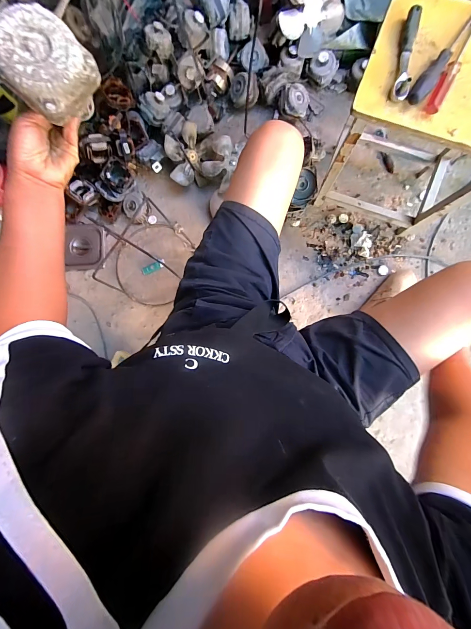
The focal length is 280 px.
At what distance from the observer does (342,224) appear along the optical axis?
901mm

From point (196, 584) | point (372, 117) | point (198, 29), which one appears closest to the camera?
point (196, 584)

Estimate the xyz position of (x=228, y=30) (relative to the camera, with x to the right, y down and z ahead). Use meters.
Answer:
(-0.021, -0.896, 0.885)

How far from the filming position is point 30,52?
0.913 ft

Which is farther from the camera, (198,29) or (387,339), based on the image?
(198,29)

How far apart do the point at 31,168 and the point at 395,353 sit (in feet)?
1.79

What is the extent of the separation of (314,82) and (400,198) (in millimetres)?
475

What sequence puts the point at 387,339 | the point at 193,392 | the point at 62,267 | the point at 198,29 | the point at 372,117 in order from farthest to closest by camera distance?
the point at 198,29 > the point at 372,117 > the point at 387,339 > the point at 62,267 > the point at 193,392

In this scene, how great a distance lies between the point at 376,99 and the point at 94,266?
3.038 feet

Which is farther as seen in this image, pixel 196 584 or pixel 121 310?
pixel 121 310

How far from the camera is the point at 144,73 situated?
0.89 m

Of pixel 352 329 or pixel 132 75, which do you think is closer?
pixel 352 329

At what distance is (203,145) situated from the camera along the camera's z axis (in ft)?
2.98

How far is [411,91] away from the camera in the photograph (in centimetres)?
46.2

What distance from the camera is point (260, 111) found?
37.47 inches

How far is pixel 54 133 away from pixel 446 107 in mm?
620

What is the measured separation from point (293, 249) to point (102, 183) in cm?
65.2

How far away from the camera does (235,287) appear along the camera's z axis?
1.625 feet

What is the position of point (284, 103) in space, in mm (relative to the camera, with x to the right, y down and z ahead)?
(152, -660, 874)

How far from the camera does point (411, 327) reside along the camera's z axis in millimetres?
477

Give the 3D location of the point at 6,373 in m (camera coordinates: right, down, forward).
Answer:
(-0.133, 0.034, 0.163)

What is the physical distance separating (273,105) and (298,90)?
0.305 ft

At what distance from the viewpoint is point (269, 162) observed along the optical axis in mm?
477
